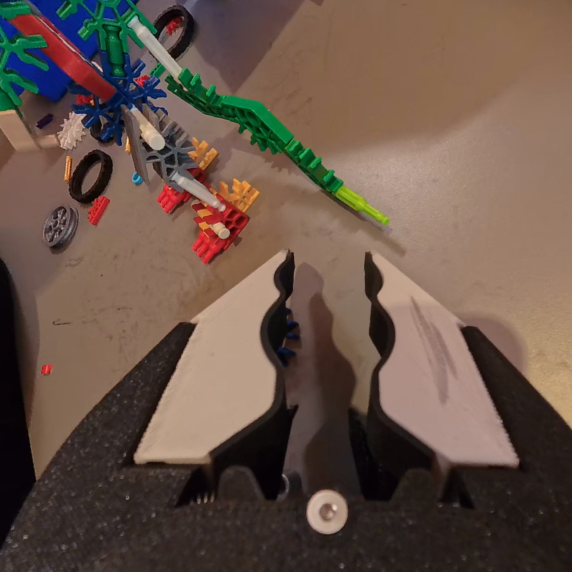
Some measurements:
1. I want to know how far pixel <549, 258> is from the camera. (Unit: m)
From the look of it, pixel <549, 258> is 0.113 m from the camera.
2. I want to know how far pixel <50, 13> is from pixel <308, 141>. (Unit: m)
The actual distance between pixel <50, 13> and pixel <308, 141> is close to 0.291 m.
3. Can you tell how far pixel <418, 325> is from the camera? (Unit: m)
In this image, the depth of pixel <418, 325> is roughly 0.090 m.
